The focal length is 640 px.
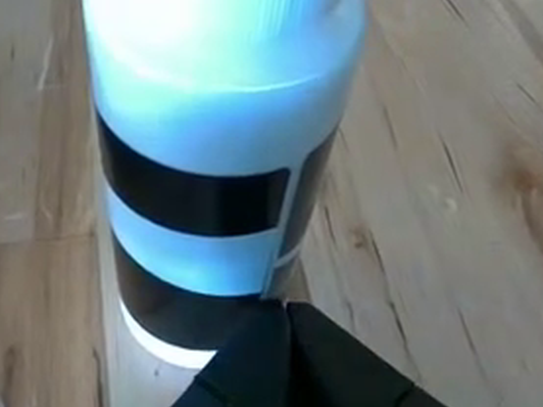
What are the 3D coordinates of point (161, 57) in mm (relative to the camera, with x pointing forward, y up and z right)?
(69, 16, -12)

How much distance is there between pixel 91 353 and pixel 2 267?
0.094 feet

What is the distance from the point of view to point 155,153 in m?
0.078

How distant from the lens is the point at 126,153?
0.081 metres

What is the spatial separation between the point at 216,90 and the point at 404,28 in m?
0.144

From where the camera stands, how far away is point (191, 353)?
119 mm

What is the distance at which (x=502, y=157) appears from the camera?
0.171m

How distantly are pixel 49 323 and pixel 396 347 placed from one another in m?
0.072

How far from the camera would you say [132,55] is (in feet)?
0.228

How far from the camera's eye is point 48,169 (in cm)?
15.0

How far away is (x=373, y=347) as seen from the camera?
133 mm

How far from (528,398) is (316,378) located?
0.235 feet

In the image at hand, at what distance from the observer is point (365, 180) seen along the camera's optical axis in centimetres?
16.1

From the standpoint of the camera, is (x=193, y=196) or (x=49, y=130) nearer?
(x=193, y=196)

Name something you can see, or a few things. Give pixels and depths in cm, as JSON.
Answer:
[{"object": "black label", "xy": [195, 196], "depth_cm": 8.3}]

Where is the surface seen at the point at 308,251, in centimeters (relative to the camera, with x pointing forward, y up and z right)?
(14.6, -1.1, 0.8)

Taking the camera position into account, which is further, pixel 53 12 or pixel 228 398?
pixel 53 12

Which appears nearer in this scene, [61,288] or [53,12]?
[61,288]
